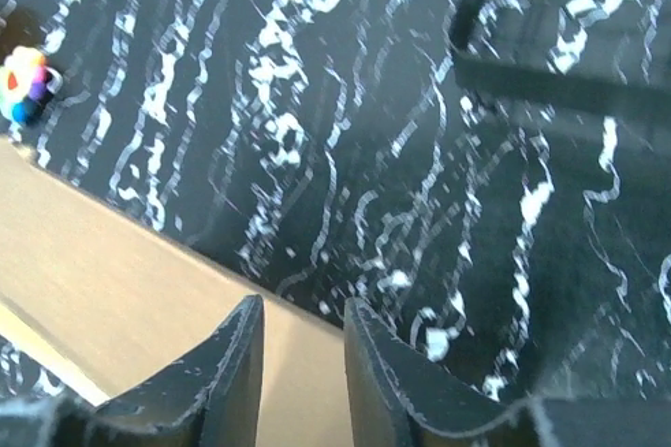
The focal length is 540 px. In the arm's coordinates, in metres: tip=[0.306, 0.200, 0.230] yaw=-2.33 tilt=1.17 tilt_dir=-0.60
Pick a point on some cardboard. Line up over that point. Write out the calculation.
Cardboard: at (99, 295)
Where the gripper would land: (427, 354)
Error right in the image ≈ -0.080 m
Error up in the image ≈ 0.011 m
Image right, in the arm's axes = (cos(yaw), sin(yaw)) = (cos(-2.33), sin(-2.33)) = (-0.688, -0.725)
Image up, in the arm's axes = (-sin(yaw), cos(yaw)) = (0.725, -0.688)
Move = error right * image right + error up * image up = -0.080 * (-0.688, -0.725) + 0.011 * (0.725, -0.688) = (0.063, 0.050) m
New position = tip + move = (0.306, 0.200) + (0.063, 0.050) = (0.369, 0.250) m
Length of the move = sqrt(0.063^2 + 0.050^2) = 0.080 m
Lined up to begin with (within 0.02 m)? 0.080 >= 0.02, so no
